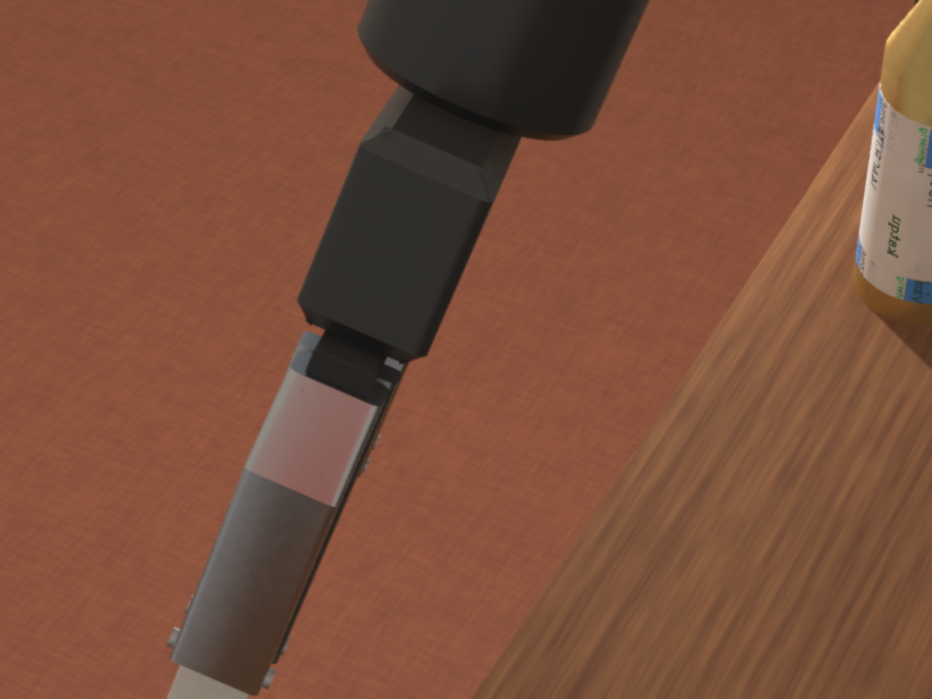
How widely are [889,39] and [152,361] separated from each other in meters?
1.420

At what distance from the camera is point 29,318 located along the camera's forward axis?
2448 mm

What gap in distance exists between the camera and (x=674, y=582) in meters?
1.022

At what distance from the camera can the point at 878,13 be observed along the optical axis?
289.2cm

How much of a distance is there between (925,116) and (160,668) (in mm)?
1190

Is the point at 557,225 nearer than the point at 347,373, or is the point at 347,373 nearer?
the point at 347,373

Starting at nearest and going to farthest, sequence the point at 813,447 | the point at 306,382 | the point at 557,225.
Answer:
the point at 306,382 < the point at 813,447 < the point at 557,225

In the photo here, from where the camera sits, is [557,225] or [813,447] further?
[557,225]

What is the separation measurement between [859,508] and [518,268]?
4.807 feet

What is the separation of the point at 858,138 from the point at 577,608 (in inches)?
15.61

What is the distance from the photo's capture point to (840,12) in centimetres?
289.4

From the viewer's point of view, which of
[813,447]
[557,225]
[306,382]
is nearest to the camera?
[306,382]

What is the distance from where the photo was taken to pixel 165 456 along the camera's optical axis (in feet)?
7.495

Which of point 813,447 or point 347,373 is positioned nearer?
point 347,373

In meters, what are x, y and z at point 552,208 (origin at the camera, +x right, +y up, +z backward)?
(0.100, 0.163, -2.589)

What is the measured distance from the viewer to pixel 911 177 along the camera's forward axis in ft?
3.606

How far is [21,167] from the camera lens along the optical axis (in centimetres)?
265.5

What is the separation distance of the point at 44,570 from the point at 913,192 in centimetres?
126.8

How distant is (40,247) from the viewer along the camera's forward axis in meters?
2.542

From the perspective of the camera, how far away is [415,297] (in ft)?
1.489

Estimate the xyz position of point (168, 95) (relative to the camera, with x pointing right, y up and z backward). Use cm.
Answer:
(-36.6, 31.2, -276.4)

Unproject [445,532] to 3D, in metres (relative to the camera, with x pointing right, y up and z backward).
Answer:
(-0.020, -0.179, -2.202)

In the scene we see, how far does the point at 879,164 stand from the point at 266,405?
1.303 metres
